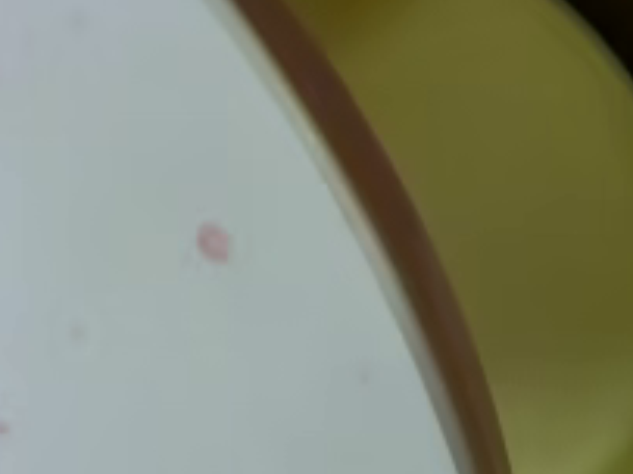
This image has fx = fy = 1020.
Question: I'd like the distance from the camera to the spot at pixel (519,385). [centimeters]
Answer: 24.5 cm.

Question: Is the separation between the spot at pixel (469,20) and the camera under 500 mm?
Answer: Yes.

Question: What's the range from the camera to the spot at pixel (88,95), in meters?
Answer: 0.105 m.

